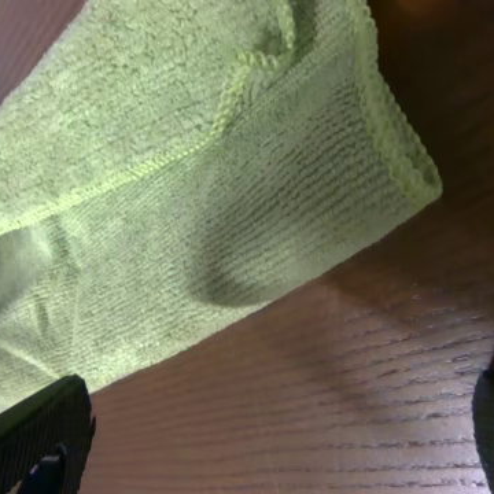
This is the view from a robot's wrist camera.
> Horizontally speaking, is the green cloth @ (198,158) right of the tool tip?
no
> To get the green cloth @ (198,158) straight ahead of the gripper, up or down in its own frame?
up
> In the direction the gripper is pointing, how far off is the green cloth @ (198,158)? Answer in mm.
59 millimeters
